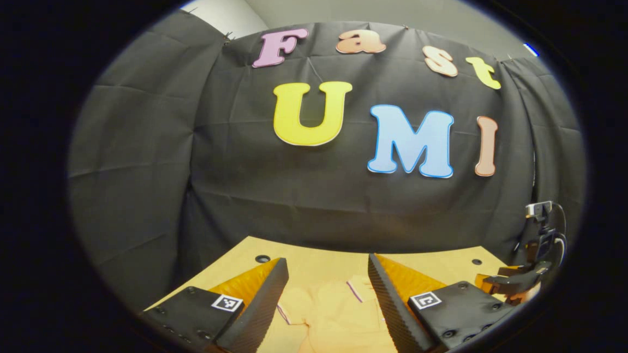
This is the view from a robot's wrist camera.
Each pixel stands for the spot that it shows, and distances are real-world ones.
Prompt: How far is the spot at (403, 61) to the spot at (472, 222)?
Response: 1.014m

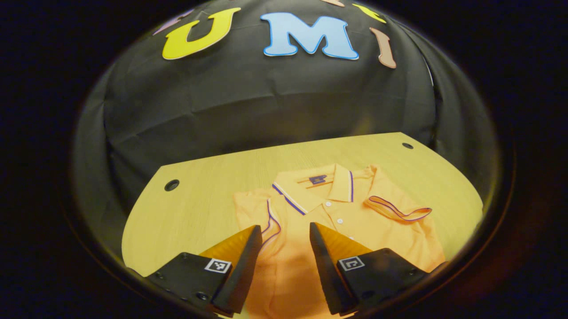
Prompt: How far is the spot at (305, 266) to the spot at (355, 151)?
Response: 0.385m

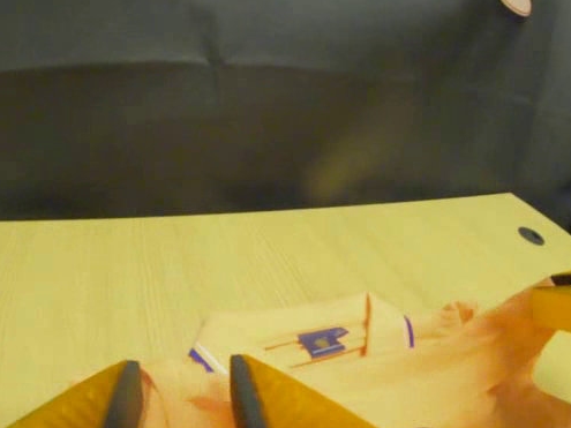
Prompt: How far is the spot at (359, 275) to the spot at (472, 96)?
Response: 0.408m

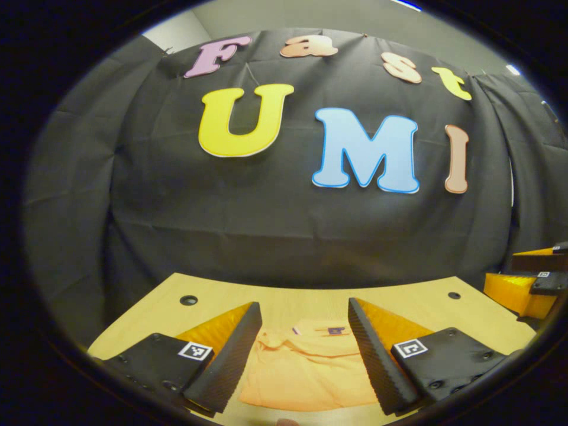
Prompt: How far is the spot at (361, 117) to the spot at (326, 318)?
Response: 0.766m

